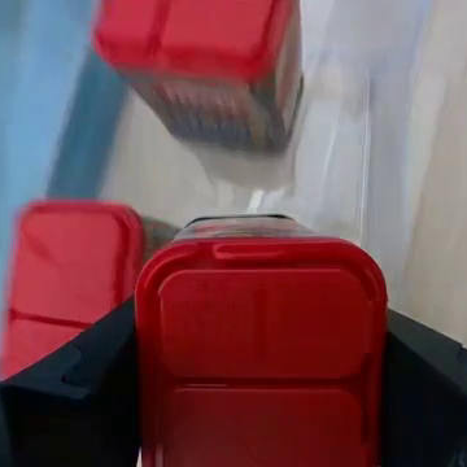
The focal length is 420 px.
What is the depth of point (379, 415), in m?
0.079
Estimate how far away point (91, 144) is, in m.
0.235
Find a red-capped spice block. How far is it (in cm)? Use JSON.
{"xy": [78, 258], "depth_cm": 13.5}
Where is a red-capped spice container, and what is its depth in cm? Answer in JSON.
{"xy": [262, 297], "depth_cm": 7.4}
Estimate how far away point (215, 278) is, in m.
0.074
